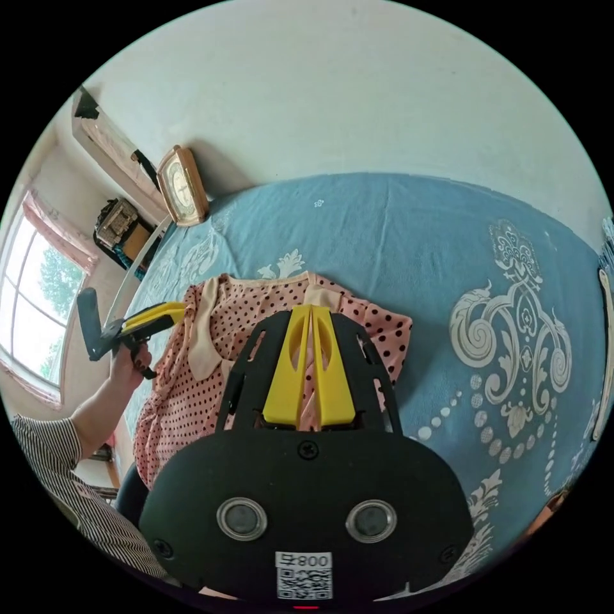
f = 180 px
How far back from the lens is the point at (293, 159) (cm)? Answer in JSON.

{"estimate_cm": 36.9}

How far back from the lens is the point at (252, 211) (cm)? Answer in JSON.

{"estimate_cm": 42.1}

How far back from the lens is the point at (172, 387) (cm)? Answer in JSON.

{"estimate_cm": 28.4}

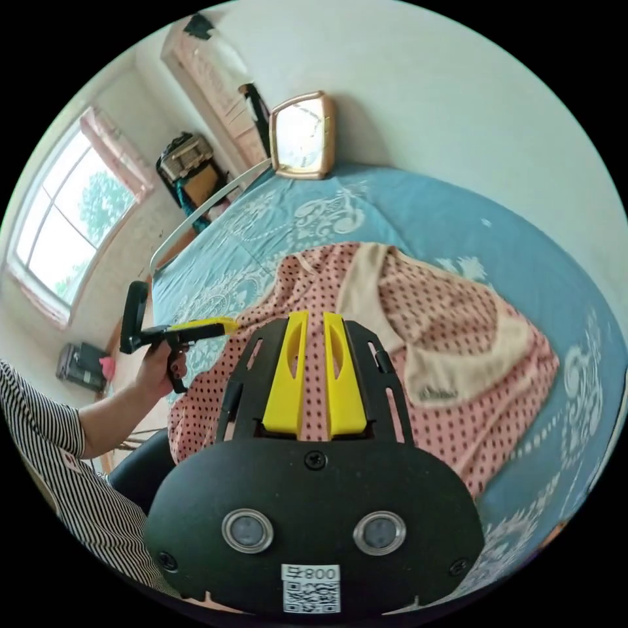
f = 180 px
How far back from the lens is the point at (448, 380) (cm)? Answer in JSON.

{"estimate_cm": 18.8}

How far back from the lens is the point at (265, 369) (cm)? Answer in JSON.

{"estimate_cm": 7.7}

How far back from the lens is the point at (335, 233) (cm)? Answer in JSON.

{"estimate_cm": 37.9}

